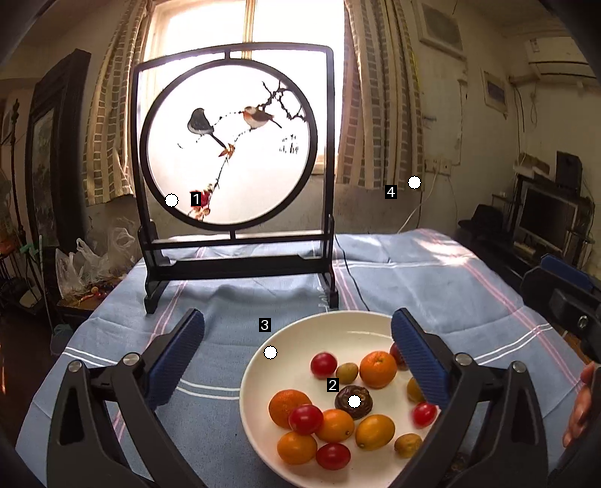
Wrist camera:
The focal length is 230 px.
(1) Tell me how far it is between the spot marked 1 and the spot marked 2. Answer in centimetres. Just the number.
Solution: 39.1
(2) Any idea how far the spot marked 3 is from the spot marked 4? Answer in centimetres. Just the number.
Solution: 94.7
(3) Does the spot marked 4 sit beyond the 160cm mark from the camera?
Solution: No.
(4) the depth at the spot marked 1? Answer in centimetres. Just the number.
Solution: 34.4
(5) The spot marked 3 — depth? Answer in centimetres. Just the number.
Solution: 25.9
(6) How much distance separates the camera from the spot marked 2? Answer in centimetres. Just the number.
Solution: 19.2
